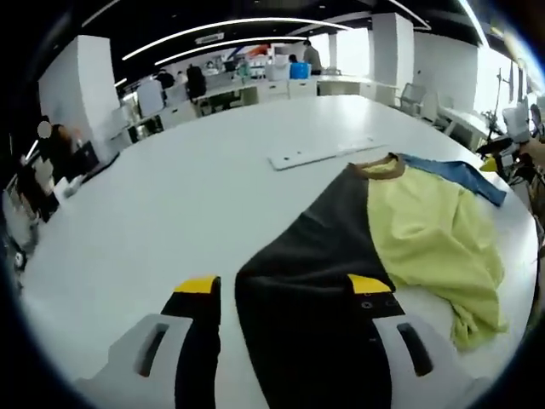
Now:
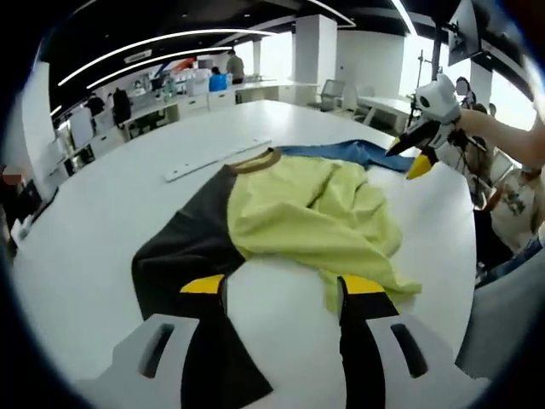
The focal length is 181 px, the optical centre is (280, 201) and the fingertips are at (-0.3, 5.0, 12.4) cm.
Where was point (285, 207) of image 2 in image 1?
[439, 234]
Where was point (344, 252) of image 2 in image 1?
[477, 290]
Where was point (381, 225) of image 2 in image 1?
[490, 262]
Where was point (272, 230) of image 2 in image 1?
[426, 260]
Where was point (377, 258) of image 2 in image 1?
[494, 298]
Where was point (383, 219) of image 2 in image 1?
[493, 256]
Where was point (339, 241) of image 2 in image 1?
[476, 279]
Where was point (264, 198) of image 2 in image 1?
[405, 216]
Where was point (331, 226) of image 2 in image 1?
[469, 261]
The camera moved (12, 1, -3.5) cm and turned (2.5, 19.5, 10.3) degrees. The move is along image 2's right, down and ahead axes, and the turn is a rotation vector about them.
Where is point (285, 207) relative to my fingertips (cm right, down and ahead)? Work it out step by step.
Same point in image 1: (439, 234)
Lens distortion: too large to triangulate
Estimated depth: about 22.3 cm
Right of the camera = (x - centre x) * depth / focal length = (285 - 280) * 22.3 / 181 = 0.6 cm
Down from the camera = (y - centre y) * depth / focal length = (207 - 201) * 22.3 / 181 = 0.7 cm
Offset = (right, down, depth) - fingertips = (0.6, 0.7, 22.3) - (-0.3, 5.0, 12.4) = (0.9, -4.3, 9.9) cm
Would closing now pinch that exact spot? no
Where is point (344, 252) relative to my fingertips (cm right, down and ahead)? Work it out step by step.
Same point in image 1: (477, 290)
Lens distortion: too large to triangulate
Estimated depth: about 18.2 cm
Right of the camera: about 7.0 cm
Down from the camera: about 5.6 cm
Offset = (right, down, depth) - fingertips = (7.0, 5.6, 18.2) - (-0.3, 5.0, 12.4) = (7.3, 0.6, 5.8) cm
Would closing now pinch that exact spot? no
